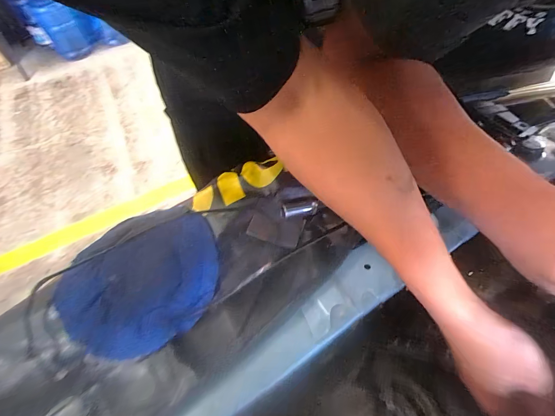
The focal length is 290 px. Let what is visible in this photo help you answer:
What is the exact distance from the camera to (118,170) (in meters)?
1.476

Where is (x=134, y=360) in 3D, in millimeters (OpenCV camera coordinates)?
(-148, 159, 299)

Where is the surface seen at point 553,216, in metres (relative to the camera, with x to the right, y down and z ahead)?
(0.258, 0.008, 0.269)

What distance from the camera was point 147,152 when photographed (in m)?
1.662

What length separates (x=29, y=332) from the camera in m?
0.317

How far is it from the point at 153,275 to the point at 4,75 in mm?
2545

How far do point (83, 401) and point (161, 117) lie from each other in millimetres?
1868

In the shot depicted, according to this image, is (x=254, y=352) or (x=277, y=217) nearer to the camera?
(x=254, y=352)

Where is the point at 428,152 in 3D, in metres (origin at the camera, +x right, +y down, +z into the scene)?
(0.159, -0.059, 0.303)

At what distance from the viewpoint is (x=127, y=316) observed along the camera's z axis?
0.320m

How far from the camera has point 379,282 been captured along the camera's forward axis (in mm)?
339

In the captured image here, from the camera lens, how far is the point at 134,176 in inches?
59.23

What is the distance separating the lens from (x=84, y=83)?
2.025m

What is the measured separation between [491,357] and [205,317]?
274mm

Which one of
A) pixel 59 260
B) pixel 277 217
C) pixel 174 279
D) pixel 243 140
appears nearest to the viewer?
pixel 174 279

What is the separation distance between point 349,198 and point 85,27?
272.5 cm

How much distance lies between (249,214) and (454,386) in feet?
1.059

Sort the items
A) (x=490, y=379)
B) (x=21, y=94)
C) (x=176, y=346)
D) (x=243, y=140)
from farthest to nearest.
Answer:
(x=21, y=94), (x=243, y=140), (x=176, y=346), (x=490, y=379)

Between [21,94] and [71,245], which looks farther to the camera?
[21,94]

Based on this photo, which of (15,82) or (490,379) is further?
(15,82)

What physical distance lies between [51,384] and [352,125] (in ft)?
1.275

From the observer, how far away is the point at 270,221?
15.39 inches

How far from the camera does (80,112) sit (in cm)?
183.0
